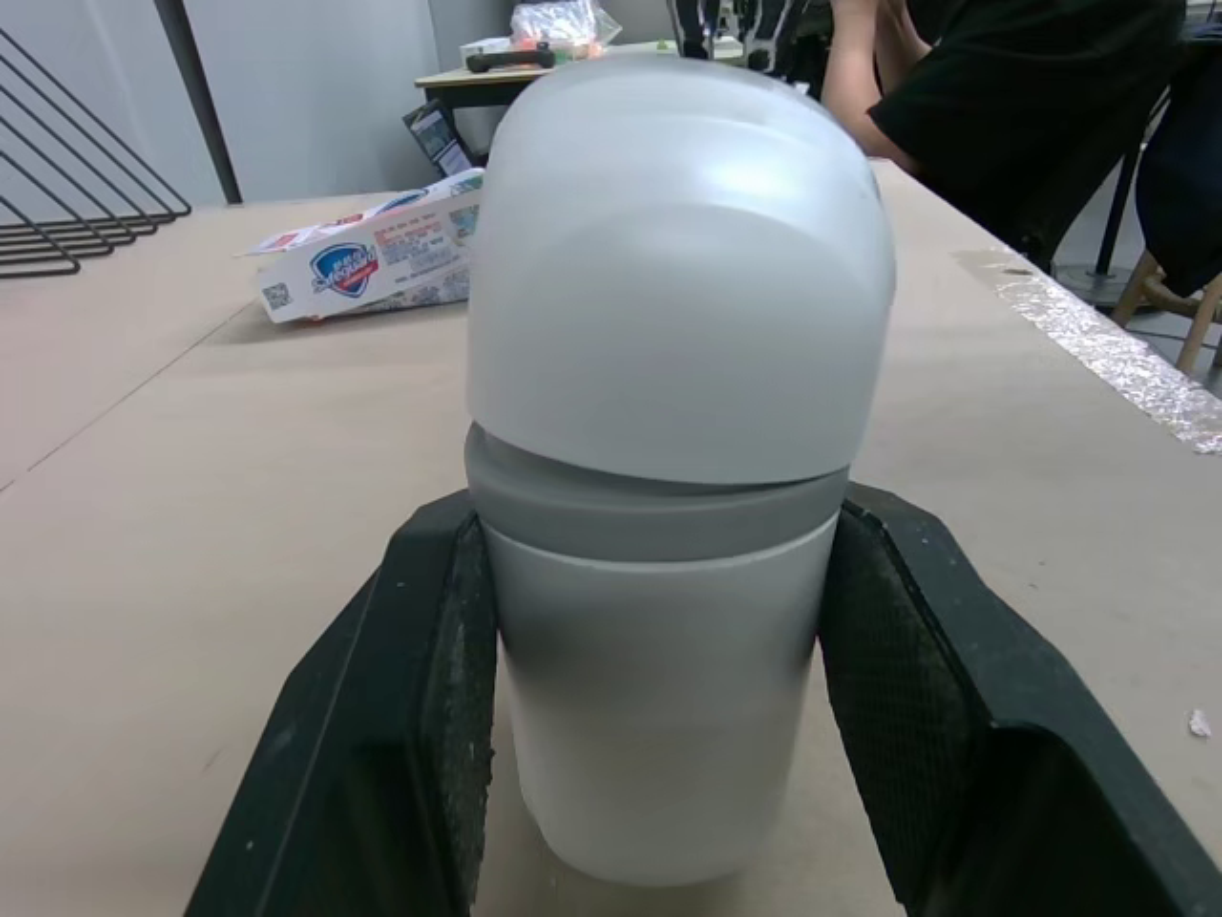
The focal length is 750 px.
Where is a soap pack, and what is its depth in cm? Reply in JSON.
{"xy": [373, 266], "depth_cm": 33.8}
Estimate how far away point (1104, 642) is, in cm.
15.0
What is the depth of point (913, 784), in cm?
6.4
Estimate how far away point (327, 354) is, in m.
0.325
